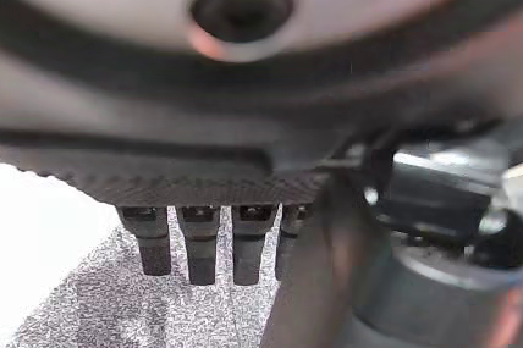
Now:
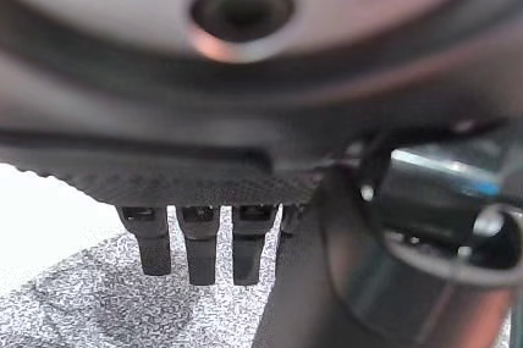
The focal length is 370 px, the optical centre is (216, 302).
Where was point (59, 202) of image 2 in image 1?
[4, 267]
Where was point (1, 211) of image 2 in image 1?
out of view
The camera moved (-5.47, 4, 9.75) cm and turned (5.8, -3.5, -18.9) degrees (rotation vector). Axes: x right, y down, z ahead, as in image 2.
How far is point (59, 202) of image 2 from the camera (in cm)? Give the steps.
Match in image 1: (4, 267)
Lens distortion: small
Corrected for the turn = (4, 267) rotated by (-5.8, 3.5, 18.9) degrees = (51, 244)
Disparity in y = 244 - 202 = 42 px
Pixels from centre = 244 - 302 = -58 px
Depth = (focal length * move down - pixels from centre * move ahead) / disparity = (370 * 4 - (-58) * 9.75) / 42 = (1480 - (-565.5)) / 42 = 2045.5 / 42 = 48.7 cm
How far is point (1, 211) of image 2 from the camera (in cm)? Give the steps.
Match in image 1: out of view, so can't triangulate
Depth ~ 46.4 cm
